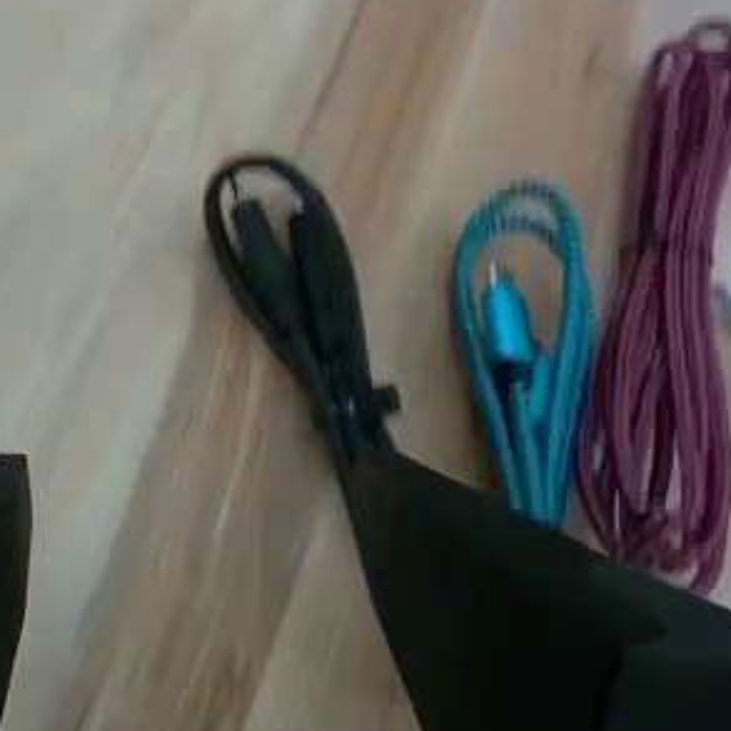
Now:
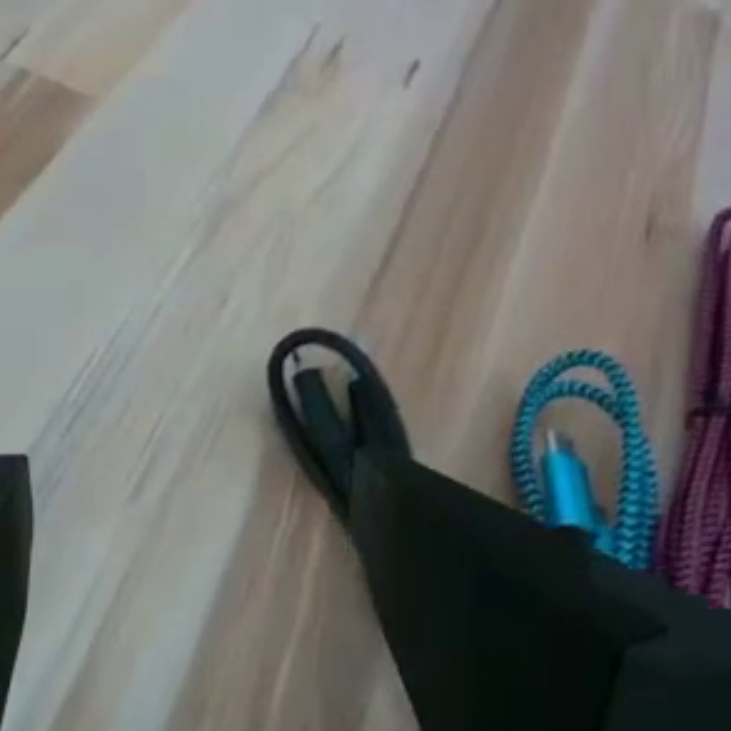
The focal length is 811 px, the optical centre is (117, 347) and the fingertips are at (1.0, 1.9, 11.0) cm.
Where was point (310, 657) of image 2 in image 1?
[250, 496]
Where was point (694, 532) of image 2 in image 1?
[628, 367]
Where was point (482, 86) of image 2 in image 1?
out of view
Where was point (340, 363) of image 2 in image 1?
[282, 192]
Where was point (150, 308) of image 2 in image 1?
[74, 130]
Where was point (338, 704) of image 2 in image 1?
[277, 540]
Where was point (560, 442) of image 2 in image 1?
[500, 276]
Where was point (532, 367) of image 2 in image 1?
[476, 199]
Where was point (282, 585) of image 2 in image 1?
[221, 421]
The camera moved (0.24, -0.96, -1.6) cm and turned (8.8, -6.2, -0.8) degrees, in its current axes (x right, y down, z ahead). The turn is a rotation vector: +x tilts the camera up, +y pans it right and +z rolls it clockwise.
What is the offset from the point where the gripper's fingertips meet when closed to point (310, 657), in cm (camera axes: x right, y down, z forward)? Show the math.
Match in image 1: (250, 496)
Lens distortion: small
With the camera's turn undone = (250, 496) rotated by (-8.8, 6.2, 0.8) degrees = (347, 638)
Parallax in x = 347 - 310 = 37 px
Pixels from centre = 347 - 117 = 230 px
Depth = (focal length * move right - pixels from centre * move ahead) / parallax = (811 * 0.24 - 230 * (-1.6)) / 37 = (194.64 - (-368)) / 37 = 562.64 / 37 = 15.2 cm
Right of the camera = (x - centre x) * depth / focal length = (310 - 117) * 15.2 / 811 = 3.6 cm
Down from the camera = (y - centre y) * depth / focal length = (657 - 347) * 15.2 / 811 = 5.8 cm
From the fingertips = (right, down, depth) - fingertips = (3.6, 5.8, 15.2) - (1.0, 1.9, 11.0) = (2.6, 3.9, 4.2) cm
Between the fingers? no
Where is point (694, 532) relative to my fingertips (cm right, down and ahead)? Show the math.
Match in image 1: (628, 367)
Lens distortion: small
With the camera's turn undone = (628, 367) rotated by (-8.8, 6.2, 0.8) degrees = (769, 509)
Parallax in x = 769 - 694 = 75 px
Pixels from centre = 769 - 117 = 652 px
Depth = (focal length * move right - pixels from centre * move ahead) / parallax = (811 * 0.24 - 652 * (-1.6)) / 75 = (194.64 - (-1043.2)) / 75 = 1237.84 / 75 = 16.5 cm
Right of the camera: about 11.9 cm
Down from the camera: about 3.8 cm
From the fingertips = (right, down, depth) - fingertips = (11.9, 3.8, 16.5) - (1.0, 1.9, 11.0) = (10.9, 1.9, 5.5) cm
Between the fingers? no
